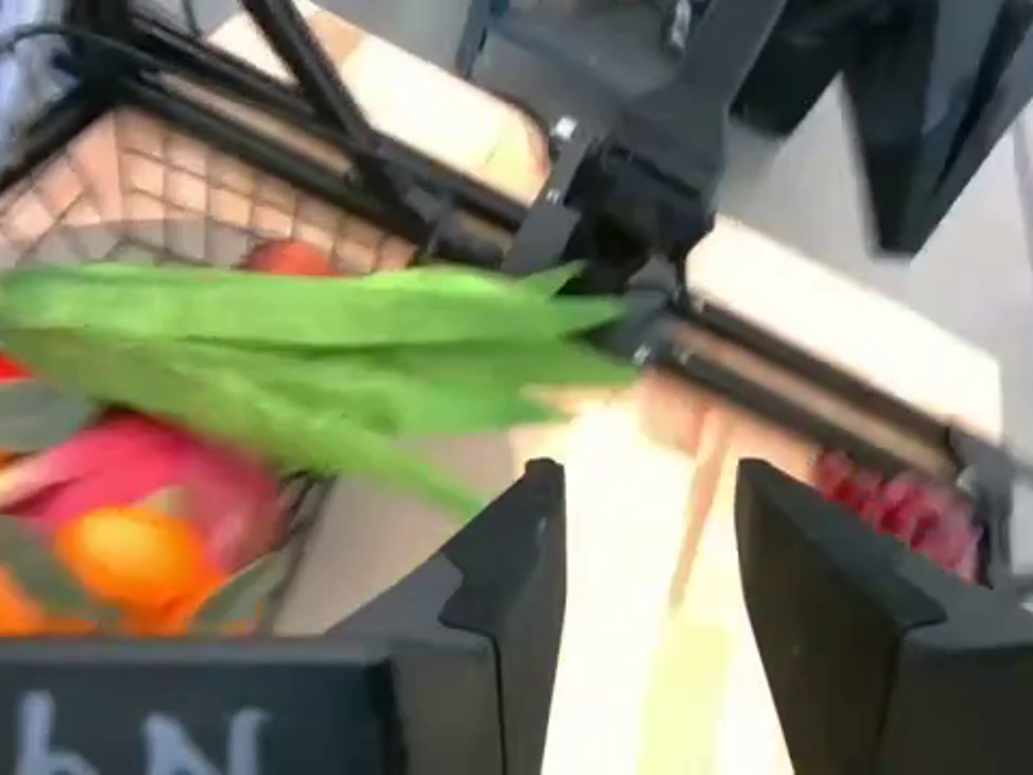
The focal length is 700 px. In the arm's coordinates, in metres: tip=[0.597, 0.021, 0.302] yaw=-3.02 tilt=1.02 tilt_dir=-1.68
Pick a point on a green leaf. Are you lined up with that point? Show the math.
Green leaf: pixel (22, 416)
Where the gripper would land if lowered vertically: (368, 759)
Gap right in the image ≈ -0.167 m
Gap up in the image ≈ 0.102 m
Image right, in the arm's axes = (cos(yaw), sin(yaw)) = (cos(-3.02), sin(-3.02)) = (-0.993, -0.121)
Image up, in the arm's axes = (-sin(yaw), cos(yaw)) = (0.121, -0.993)
Move = gap right * image right + gap up * image up = -0.167 * (-0.993, -0.121) + 0.102 * (0.121, -0.993) = (0.178, -0.081) m
Goal = tip + move = (0.597, 0.021) + (0.178, -0.081) = (0.775, -0.060) m
Distance to move = sqrt(0.178^2 + (-0.081)^2) = 0.196 m
Lined up (within 0.02 m)? 0.196 >= 0.02, so no
